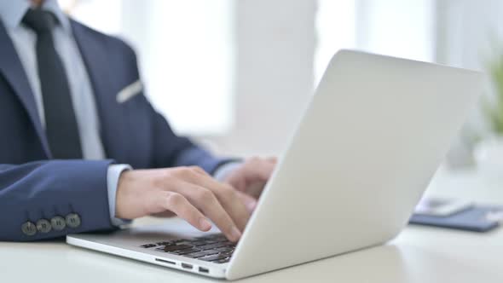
Prompt: In this picture, how far from the camera is the dark necktie (feet)?
Response: 4.2ft

Prompt: Estimate, in the real 3D scene, the distance from the tie knot at [39, 20] to the laptop keyboard at [198, 248]. (Unit: feet)
Response: 1.8ft

Prompt: In terms of depth, which comes first from the camera: the shirt cuff at [112, 191] or the spot at [176, 143]?
Response: the shirt cuff at [112, 191]

Prompt: So how far away from us is the spot at [94, 105] in this picture (feet)?
Response: 4.6ft

Prompt: Measured from the camera, is the laptop farther than the tie knot? Yes or no?
Response: no

Prompt: Range to the laptop keyboard (feet)?
Response: 3.0ft

Prompt: So how far away from us is the spot at [52, 101] in this picture (feet)?
Response: 4.2ft

Prompt: So how far away from us is the spot at [3, 106] in this picture (feet)?
Response: 3.9ft

